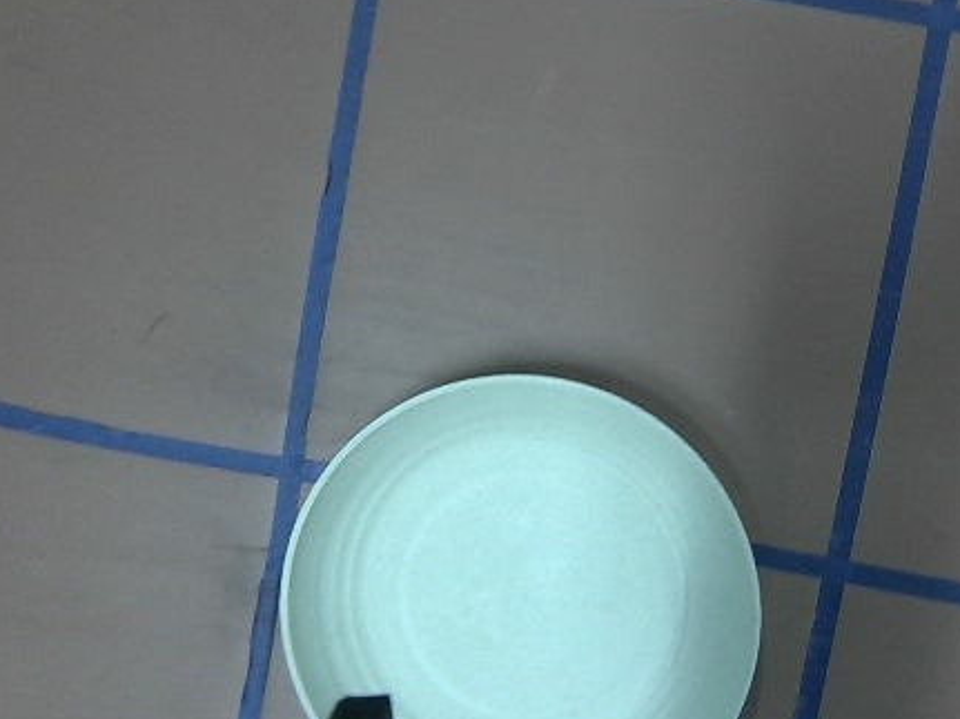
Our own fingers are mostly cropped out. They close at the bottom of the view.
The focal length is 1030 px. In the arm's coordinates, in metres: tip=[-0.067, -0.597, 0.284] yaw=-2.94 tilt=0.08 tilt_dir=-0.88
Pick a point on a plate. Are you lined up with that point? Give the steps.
Plate: pixel (520, 564)
Spot straight below the gripper: (678, 462)
Gap right in the image ≈ -0.069 m
Gap up in the image ≈ -0.047 m
Image right, in the arm's axes = (cos(yaw), sin(yaw)) = (cos(-2.94), sin(-2.94)) = (-0.980, -0.200)
Image up, in the arm's axes = (-sin(yaw), cos(yaw)) = (0.200, -0.980)
Move = gap right × image right + gap up × image up = -0.069 × (-0.980, -0.200) + (-0.047) × (0.200, -0.980) = (0.058, 0.060) m
Target = tip + move = (-0.067, -0.597) + (0.058, 0.060) = (-0.009, -0.537) m
Length of the move = √(0.058² + 0.060²) = 0.083 m
Lined up (within 0.02 m)? 0.083 ≥ 0.02, so no
